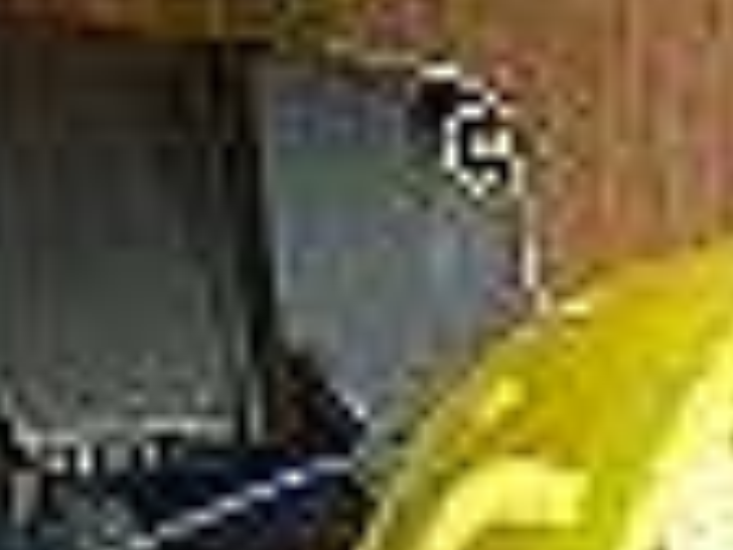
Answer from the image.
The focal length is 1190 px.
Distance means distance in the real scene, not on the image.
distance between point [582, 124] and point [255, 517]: 93.1 cm
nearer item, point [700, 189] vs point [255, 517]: Point [255, 517]
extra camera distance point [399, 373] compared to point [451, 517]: 57.3 cm
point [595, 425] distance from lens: 15.7 cm
